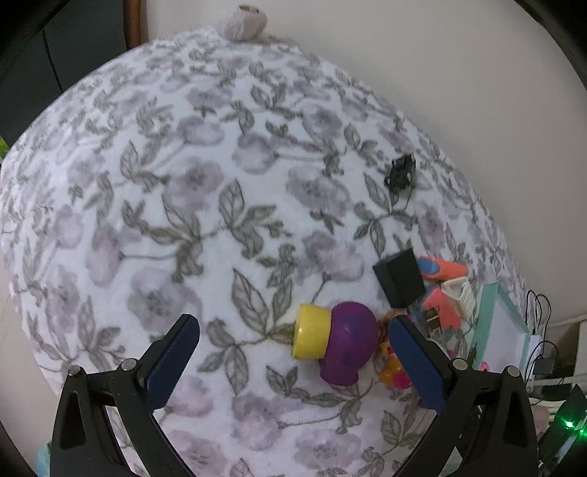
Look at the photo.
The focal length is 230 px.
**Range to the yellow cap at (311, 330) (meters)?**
Around 0.149 meters

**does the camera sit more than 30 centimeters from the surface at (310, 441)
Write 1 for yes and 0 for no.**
0

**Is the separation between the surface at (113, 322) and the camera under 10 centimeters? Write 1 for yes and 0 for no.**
0

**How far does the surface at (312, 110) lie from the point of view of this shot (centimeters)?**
Around 27.4 centimeters

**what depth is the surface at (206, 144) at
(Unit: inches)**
Around 8.7 inches

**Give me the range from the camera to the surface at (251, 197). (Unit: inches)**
Around 8.4 inches

